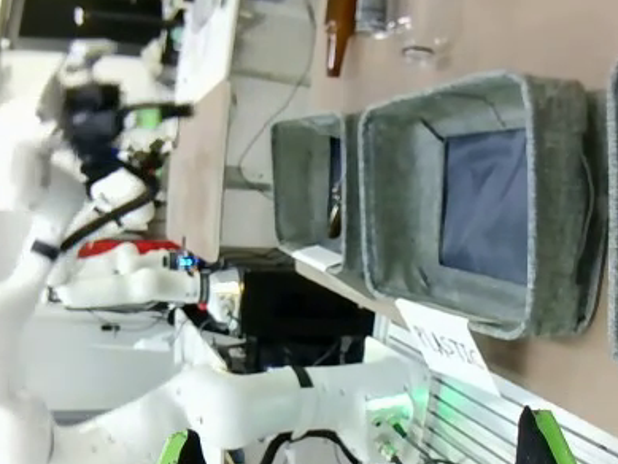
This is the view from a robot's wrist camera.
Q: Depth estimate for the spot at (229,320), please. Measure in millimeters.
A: Its depth is about 2033 millimeters.
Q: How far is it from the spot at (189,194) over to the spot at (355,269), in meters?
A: Roughly 1.756 meters.
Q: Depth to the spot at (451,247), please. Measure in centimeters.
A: 66.9 centimeters.
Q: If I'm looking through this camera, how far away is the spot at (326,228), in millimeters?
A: Roughly 1032 millimeters from the viewpoint.
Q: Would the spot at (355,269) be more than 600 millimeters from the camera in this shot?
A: Yep.
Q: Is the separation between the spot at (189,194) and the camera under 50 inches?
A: Nope.
